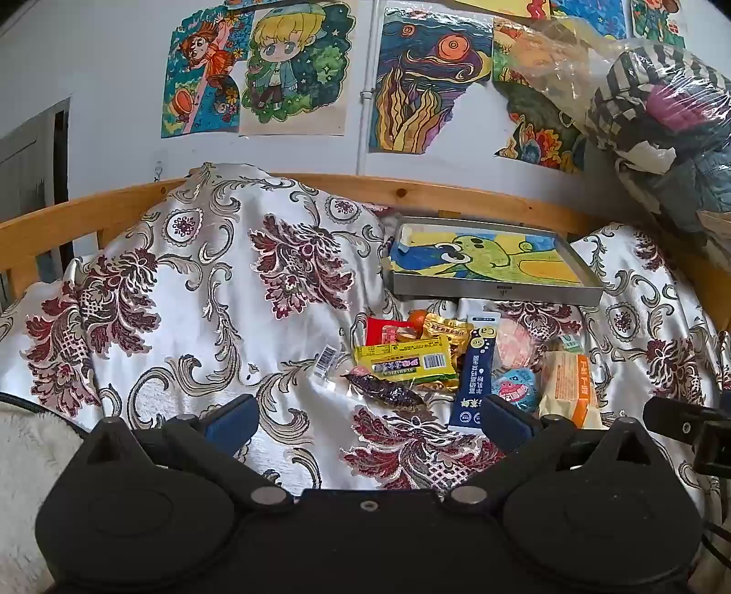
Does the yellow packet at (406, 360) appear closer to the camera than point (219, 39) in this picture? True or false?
true
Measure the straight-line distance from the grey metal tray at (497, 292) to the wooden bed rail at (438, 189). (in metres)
~0.297 m
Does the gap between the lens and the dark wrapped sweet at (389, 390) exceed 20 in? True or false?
false
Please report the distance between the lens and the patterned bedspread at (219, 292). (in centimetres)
~39.1 cm
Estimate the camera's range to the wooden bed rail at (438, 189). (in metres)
~0.675 m
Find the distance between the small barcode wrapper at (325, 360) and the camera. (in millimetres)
~374 mm
